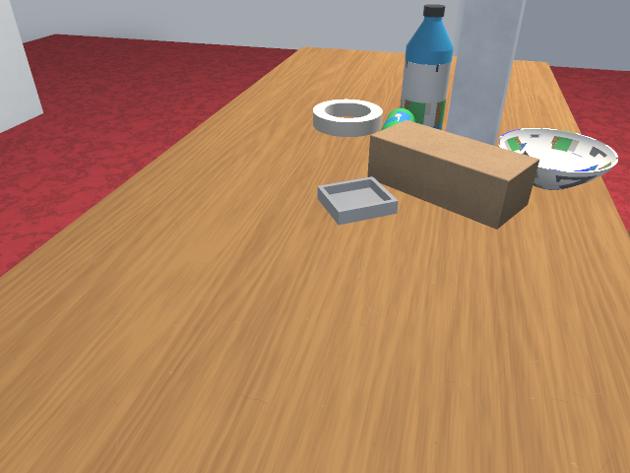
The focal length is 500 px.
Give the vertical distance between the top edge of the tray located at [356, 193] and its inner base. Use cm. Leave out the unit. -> 1
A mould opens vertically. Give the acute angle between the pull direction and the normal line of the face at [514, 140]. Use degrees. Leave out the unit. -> 55
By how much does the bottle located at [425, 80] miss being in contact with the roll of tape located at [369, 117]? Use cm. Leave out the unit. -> 3
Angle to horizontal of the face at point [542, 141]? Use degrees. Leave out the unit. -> 51
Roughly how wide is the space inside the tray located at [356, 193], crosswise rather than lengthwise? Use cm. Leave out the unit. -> 6
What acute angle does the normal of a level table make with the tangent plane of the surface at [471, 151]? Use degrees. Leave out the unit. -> 90
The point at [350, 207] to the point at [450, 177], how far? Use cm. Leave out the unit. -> 12
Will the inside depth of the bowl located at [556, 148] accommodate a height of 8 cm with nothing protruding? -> nope
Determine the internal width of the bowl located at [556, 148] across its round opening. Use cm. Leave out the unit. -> 14
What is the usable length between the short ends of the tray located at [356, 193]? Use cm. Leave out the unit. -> 6
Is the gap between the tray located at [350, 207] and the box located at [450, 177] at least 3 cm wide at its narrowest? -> nope
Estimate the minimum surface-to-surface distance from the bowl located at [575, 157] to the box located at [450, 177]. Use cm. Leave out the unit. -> 1
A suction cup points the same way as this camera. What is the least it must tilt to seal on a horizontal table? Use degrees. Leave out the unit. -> 57
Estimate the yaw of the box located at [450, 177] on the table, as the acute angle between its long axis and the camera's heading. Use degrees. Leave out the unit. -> 46
